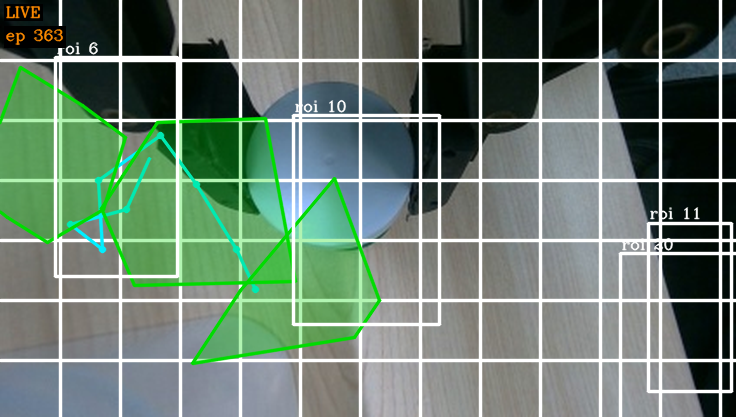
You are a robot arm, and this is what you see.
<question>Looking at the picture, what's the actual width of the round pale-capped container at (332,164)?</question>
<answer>about 1.5 inches</answer>
